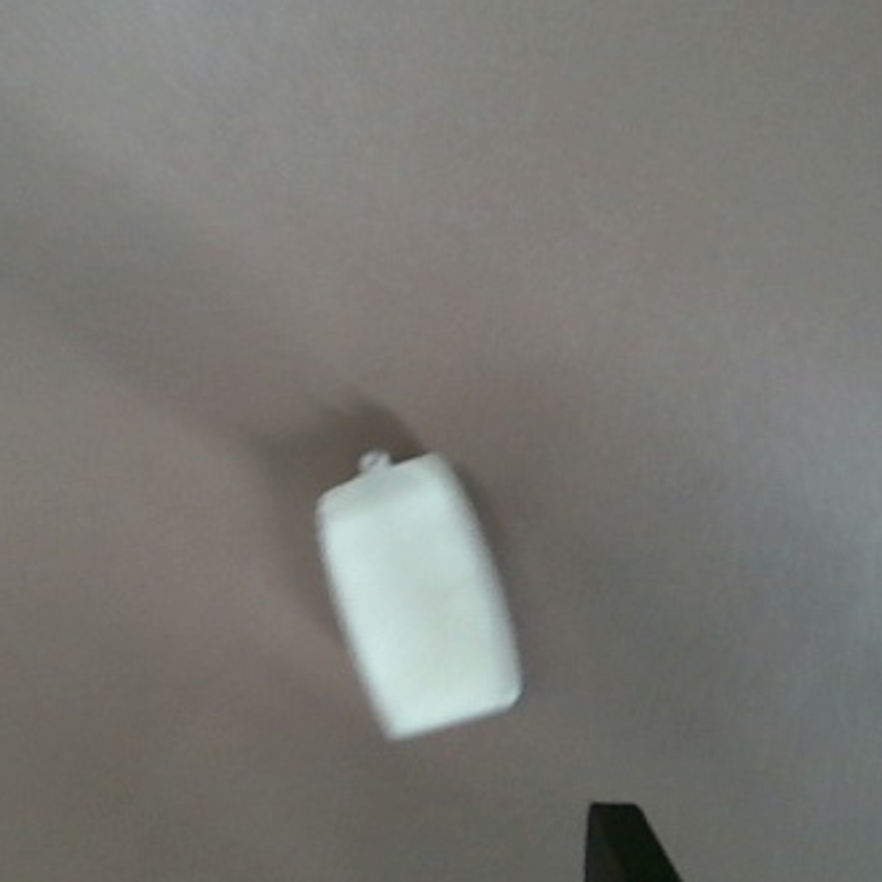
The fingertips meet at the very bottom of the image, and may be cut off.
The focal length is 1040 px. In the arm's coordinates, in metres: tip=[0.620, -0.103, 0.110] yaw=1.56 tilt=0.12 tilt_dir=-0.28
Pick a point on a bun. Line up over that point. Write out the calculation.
Bun: at (415, 597)
Where the gripper would land: (322, 605)
Offset right in the image: about 0.025 m
Offset up in the image: about 0.014 m
Image right, in the arm's axes = (cos(yaw), sin(yaw)) = (cos(1.56), sin(1.56)) = (0.011, 1.000)
Image up, in the arm's axes = (-sin(yaw), cos(yaw)) = (-1.000, 0.011)
Move = offset right * image right + offset up * image up = 0.025 * (0.011, 1.000) + 0.014 * (-1.000, 0.011) = (-0.014, 0.025) m
Goal = tip + move = (0.620, -0.103) + (-0.014, 0.025) = (0.606, -0.078) m
Length of the move = sqrt((-0.014)^2 + 0.025^2) = 0.029 m
Lined up to begin with (within 0.02 m)? 0.029 >= 0.02, so no
